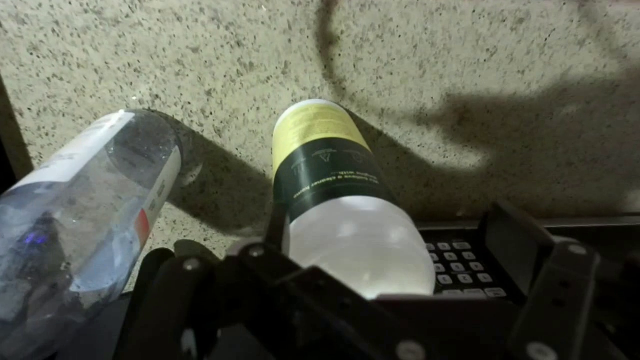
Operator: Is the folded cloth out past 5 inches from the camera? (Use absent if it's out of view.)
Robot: absent
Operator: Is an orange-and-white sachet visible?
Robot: No
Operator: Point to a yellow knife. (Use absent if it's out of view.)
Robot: absent
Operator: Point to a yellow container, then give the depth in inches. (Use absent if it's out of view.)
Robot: (327, 172), 8.5 inches
